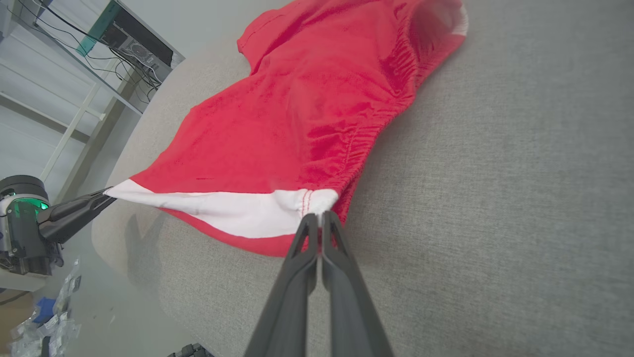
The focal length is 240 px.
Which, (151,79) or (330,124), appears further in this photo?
(151,79)

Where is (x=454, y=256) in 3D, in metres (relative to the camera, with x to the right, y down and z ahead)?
(0.068, 0.039, 0.119)

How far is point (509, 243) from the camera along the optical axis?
11.0 cm

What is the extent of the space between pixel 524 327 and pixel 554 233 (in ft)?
0.14

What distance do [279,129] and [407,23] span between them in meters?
0.13

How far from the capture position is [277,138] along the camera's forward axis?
211 millimetres

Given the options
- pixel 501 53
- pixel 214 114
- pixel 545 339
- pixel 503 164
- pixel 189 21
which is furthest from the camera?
pixel 189 21

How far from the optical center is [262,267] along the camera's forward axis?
179 millimetres

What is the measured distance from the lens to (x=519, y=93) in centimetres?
13.3

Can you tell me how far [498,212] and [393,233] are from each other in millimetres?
52

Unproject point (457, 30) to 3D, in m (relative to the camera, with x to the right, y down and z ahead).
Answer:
(0.100, -0.103, 0.168)

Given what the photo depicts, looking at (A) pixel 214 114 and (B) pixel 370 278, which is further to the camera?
(A) pixel 214 114

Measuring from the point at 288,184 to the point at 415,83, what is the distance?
0.11 meters

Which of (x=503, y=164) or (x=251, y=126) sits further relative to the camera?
(x=251, y=126)

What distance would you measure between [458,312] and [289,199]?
4.12 inches

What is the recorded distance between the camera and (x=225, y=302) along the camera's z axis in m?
0.18

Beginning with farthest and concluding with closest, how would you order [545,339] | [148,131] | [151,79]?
[151,79] → [148,131] → [545,339]

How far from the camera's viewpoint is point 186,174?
0.26 m

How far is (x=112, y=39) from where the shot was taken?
1.16 m

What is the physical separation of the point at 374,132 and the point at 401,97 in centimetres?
3.2

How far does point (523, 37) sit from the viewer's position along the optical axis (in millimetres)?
147

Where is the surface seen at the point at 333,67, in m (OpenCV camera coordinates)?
(0.014, -0.085, 0.189)

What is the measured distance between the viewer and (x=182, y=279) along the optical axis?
22.1cm
